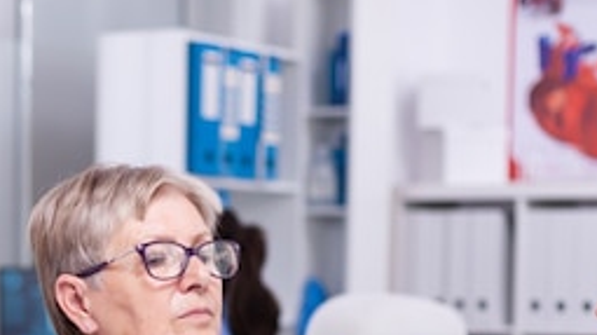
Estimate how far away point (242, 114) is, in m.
5.516
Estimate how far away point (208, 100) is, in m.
5.352
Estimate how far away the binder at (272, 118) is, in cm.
568.4
